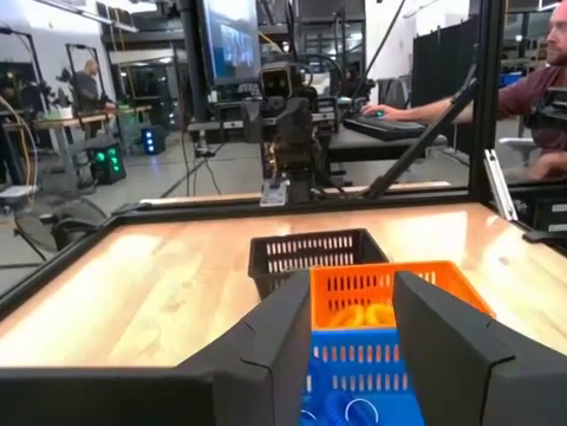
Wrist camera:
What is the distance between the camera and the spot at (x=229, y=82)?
Its depth is about 125.7 cm.
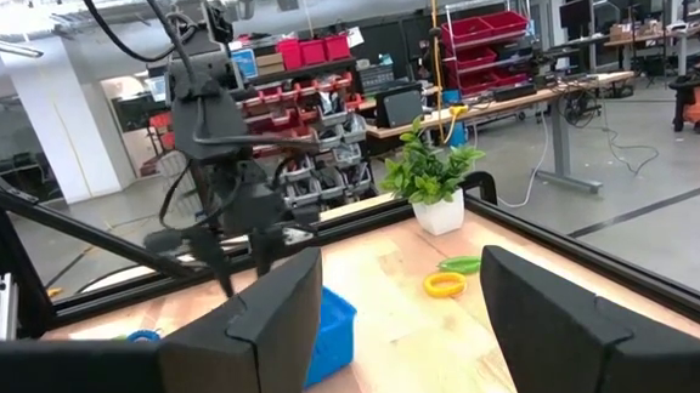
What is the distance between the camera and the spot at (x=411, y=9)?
Its depth is about 495.1 cm.
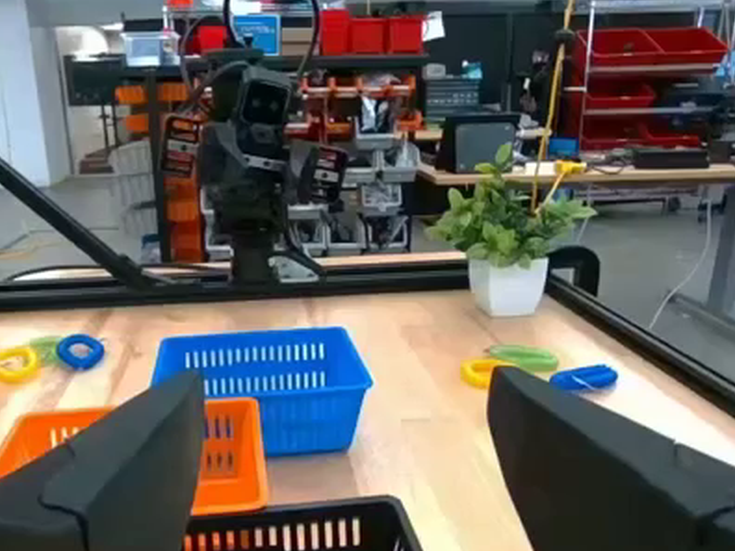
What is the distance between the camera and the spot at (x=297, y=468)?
Its depth is about 40.6 cm.
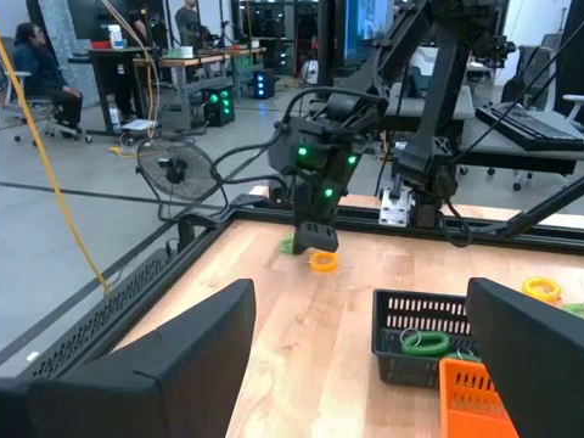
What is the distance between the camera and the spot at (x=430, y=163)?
Its depth is about 64.1 cm.
